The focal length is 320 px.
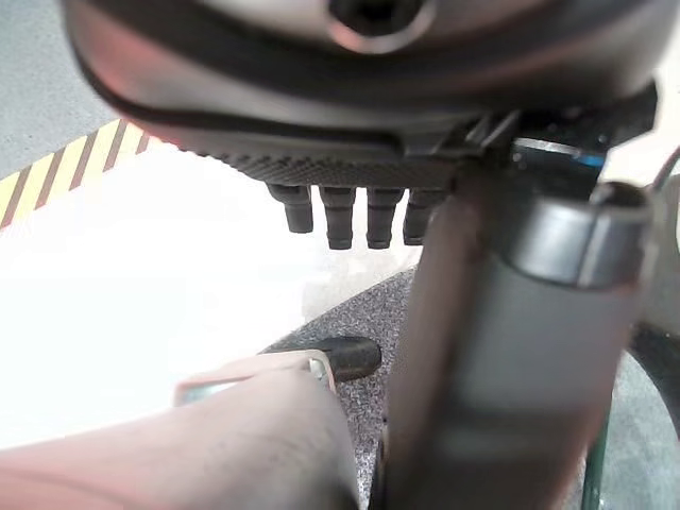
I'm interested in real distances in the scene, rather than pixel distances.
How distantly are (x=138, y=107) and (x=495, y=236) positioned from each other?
0.07 meters

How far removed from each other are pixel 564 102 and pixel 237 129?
0.06 metres

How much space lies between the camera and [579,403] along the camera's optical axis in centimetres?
6.4

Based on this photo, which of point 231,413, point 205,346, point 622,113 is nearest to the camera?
point 622,113

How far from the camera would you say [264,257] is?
57.0 cm

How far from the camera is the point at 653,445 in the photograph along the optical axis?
0.58 m

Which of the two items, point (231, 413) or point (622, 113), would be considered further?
point (231, 413)

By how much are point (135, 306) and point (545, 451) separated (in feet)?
2.06

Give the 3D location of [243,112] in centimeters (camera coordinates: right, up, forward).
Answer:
(-2.1, 2.9, 6.0)

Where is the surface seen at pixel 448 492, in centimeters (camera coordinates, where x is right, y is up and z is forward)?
(2.1, -5.2, 7.6)

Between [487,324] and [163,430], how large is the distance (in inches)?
2.71

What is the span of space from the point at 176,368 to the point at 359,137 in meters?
0.58

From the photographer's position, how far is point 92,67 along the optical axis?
0.191 ft

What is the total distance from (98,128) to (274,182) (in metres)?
0.69

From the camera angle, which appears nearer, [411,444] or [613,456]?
[411,444]

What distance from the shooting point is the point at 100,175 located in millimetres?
563

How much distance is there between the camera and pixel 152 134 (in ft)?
0.22

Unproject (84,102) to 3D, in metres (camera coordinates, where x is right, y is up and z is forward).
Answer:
(-0.492, 0.302, 0.581)

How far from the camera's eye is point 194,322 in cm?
54.8

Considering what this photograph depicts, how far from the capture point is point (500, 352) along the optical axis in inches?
2.61

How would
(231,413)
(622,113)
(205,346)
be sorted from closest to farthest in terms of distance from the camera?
1. (622,113)
2. (231,413)
3. (205,346)

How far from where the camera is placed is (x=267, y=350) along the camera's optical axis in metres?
0.55

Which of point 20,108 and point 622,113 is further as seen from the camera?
point 20,108
